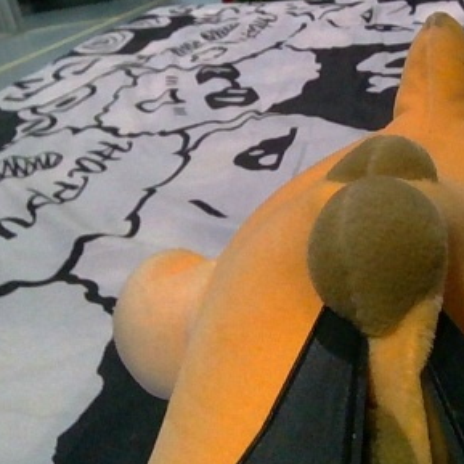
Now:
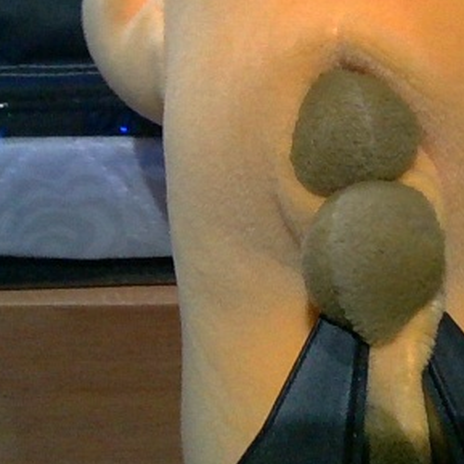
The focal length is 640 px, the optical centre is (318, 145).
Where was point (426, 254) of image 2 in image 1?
moved
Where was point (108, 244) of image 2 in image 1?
out of view
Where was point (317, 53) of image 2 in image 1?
out of view
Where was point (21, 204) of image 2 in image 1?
out of view
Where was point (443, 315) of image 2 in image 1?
on the gripper
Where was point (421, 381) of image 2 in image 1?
on the gripper
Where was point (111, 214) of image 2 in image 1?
out of view
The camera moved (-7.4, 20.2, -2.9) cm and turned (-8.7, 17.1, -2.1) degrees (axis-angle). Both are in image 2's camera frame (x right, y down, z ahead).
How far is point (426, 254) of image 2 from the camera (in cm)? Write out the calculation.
Same point in image 1: it moved, so can't triangulate
Depth by eye ≈ 7.6 cm
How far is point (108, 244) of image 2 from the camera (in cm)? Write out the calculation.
Same point in image 1: out of view, so can't triangulate
Depth by eye ≈ 25.1 cm
